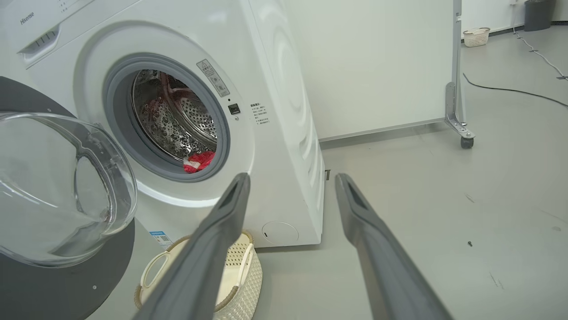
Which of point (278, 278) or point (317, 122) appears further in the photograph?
point (317, 122)

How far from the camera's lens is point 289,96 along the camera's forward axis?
1.898 ft

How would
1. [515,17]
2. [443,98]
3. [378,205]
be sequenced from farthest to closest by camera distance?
[515,17] > [443,98] > [378,205]

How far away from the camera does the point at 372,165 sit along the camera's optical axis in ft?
3.22

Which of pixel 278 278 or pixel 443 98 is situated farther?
pixel 443 98

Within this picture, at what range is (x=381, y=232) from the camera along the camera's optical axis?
0.08 meters

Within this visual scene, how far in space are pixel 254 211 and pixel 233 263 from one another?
20.9 centimetres

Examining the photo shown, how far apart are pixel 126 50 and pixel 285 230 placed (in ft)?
1.88

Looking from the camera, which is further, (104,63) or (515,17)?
(515,17)

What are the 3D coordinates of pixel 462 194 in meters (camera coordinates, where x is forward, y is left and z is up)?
(0.701, -0.583, -0.062)

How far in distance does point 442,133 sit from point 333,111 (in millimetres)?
529

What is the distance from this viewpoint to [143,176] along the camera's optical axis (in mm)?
644

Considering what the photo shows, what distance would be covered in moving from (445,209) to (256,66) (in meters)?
0.69

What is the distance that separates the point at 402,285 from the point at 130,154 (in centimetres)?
71.2

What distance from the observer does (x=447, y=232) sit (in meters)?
0.61

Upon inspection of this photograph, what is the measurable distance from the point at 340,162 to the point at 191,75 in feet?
2.59

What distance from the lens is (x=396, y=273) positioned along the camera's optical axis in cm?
6.4

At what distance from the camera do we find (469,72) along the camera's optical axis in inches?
61.50

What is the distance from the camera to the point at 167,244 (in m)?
0.79

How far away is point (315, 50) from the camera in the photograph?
912mm

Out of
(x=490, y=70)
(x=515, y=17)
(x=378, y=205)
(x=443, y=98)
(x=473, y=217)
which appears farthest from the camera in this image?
(x=515, y=17)

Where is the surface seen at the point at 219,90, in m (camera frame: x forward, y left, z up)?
(0.465, 0.135, 0.180)

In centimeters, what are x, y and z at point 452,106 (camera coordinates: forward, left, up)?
(94.6, -74.1, 29.8)
